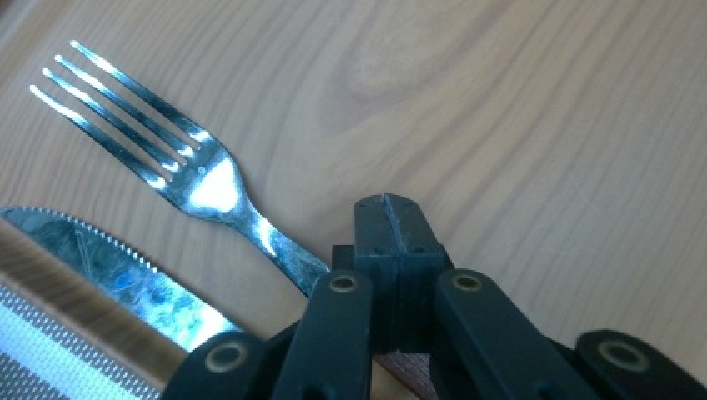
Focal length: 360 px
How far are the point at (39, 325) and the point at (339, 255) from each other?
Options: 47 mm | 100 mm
100 mm
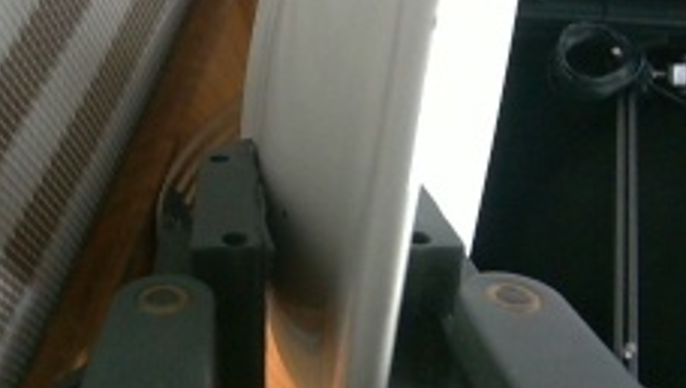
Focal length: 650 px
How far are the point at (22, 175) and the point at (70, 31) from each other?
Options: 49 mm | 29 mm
29 mm
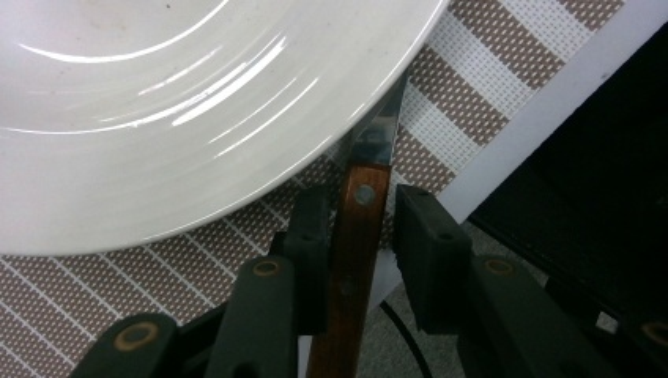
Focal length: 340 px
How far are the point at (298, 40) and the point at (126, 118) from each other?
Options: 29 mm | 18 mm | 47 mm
47 mm
